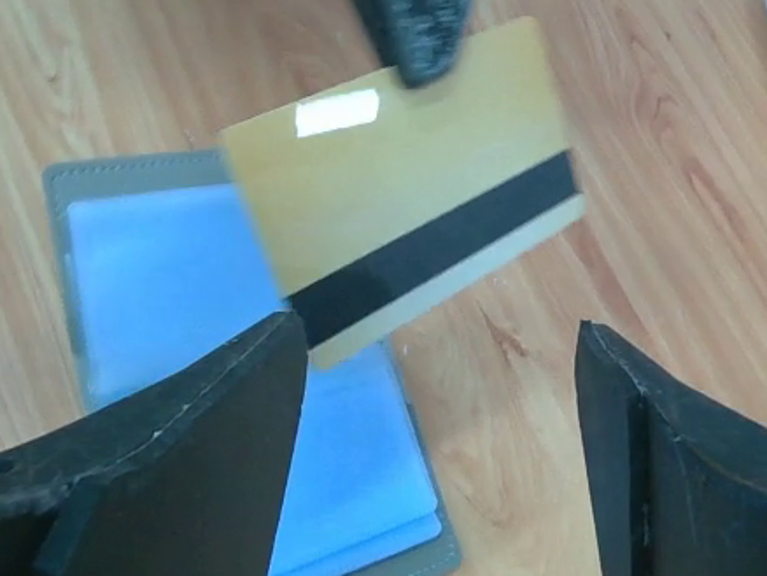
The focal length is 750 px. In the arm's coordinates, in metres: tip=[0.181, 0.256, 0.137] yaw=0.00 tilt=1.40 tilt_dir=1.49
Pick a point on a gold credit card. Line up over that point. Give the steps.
Gold credit card: at (405, 184)
Going straight down, the gripper lands at: (285, 466)
Offset right in the image ≈ -0.009 m (measured parallel to the ground, though from here the point appears right of the landing spot)
Offset up in the image ≈ 0.033 m
Image right, in the arm's axes = (cos(yaw), sin(yaw)) = (cos(0.00), sin(0.00)) = (1.000, 0.000)
Image up, in the arm's axes = (-sin(yaw), cos(yaw)) = (0.000, 1.000)
Move = offset right × image right + offset up × image up = -0.009 × (1.000, 0.000) + 0.033 × (0.000, 1.000) = (-0.009, 0.033) m
Goal = tip + move = (0.181, 0.256) + (-0.009, 0.033) = (0.172, 0.289) m
Length of the move = √((-0.009)² + 0.033²) = 0.034 m
Lined up to begin with (within 0.02 m)? 0.034 ≥ 0.02, so no
